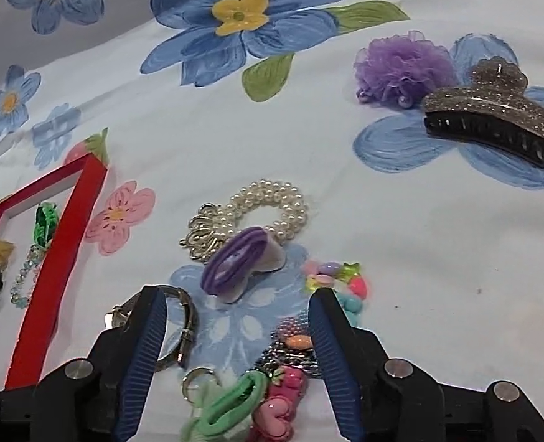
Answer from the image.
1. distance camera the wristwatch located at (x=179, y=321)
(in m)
0.236 meters
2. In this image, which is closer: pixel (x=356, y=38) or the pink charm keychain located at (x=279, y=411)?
The pink charm keychain located at (x=279, y=411)
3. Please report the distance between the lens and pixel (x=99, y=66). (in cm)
49.5 centimeters
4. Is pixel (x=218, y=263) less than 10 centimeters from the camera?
No
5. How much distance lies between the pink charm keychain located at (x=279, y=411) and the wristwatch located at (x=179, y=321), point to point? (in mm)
97 millimeters
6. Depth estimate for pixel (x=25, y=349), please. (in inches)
9.3 inches
